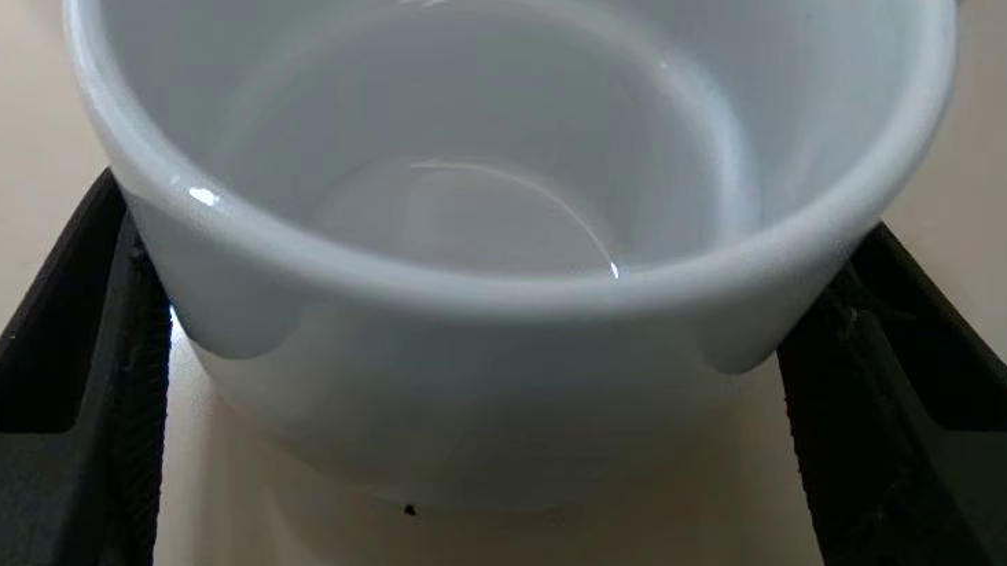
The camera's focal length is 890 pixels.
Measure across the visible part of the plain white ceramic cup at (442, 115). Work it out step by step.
Real size ≈ 7.1 cm
Edges: (121, 184), (952, 6)
Apparent size = √((952 − 121)² + (184 − 6)²) = 850 px
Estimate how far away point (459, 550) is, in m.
0.132
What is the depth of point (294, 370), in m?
0.078
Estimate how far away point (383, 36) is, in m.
0.123
